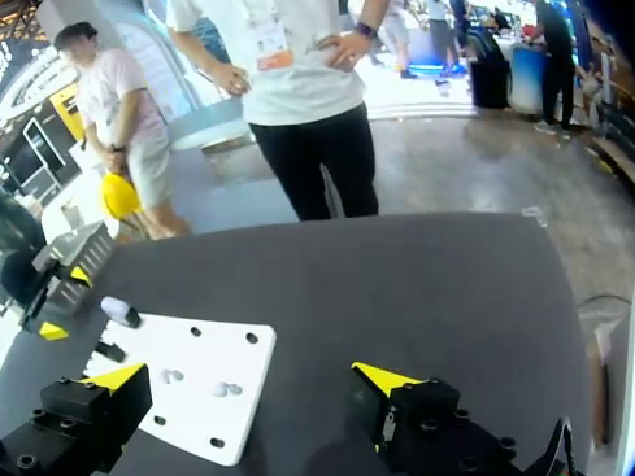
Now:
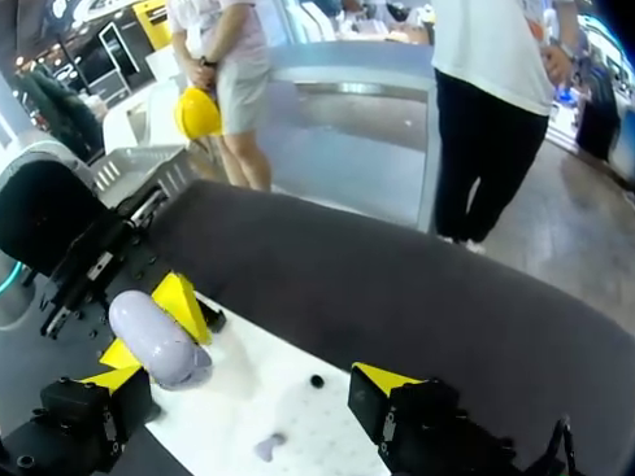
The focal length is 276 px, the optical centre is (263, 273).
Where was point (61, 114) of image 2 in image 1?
[2, 218]
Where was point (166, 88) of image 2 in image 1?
[90, 178]
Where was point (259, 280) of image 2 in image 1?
[160, 291]
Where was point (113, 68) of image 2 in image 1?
[41, 164]
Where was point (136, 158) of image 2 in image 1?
[73, 240]
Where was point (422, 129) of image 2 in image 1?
hidden
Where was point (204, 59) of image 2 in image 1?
[113, 146]
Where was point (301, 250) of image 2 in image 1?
[184, 265]
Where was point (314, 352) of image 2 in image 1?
[195, 319]
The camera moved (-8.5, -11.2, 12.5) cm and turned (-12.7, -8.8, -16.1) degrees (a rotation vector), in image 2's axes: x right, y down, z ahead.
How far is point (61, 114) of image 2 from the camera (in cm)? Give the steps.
Match in image 1: (2, 218)
Lens distortion: too large to triangulate
Estimated depth ≈ 181.1 cm
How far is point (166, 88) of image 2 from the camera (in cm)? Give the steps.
Match in image 1: (90, 178)
Lens distortion: too large to triangulate
Estimated depth ≈ 128.8 cm
